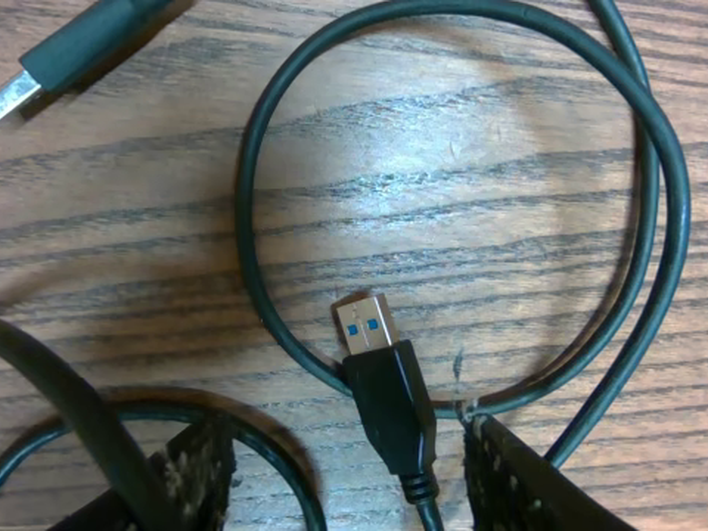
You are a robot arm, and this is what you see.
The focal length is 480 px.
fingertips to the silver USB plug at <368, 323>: right by 0.2 inches, up by 0.3 inches, forward by 1.1 inches
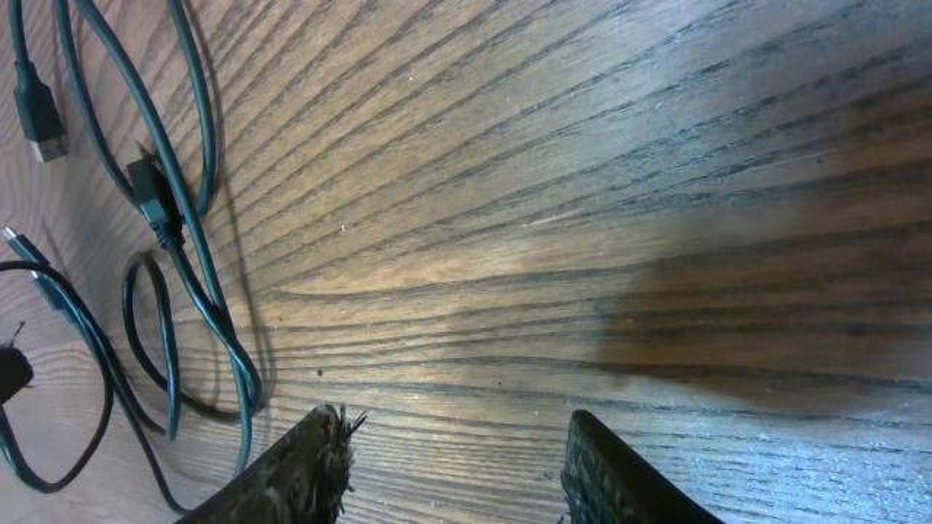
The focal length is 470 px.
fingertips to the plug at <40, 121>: left by 8.0 inches, up by 1.5 inches, forward by 6.3 inches
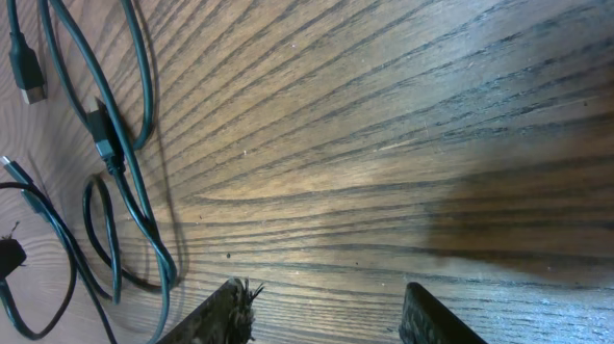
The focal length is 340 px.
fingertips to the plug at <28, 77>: left by 8.1 inches, up by 1.5 inches, forward by 6.3 inches
